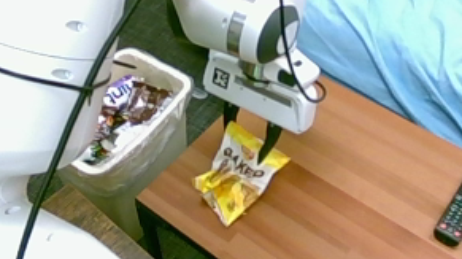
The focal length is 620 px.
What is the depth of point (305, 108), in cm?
95.9
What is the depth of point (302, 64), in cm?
96.8
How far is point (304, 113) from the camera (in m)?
0.96
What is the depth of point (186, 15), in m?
0.86
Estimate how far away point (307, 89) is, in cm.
96.3
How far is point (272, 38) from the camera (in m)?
0.84
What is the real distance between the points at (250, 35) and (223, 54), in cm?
19.0
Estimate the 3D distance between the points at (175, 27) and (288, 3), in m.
0.17
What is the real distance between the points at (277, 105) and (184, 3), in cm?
24.5
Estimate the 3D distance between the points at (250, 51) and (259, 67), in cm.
10.7
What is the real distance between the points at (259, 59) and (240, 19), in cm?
6.3
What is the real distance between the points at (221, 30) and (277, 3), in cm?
8.5
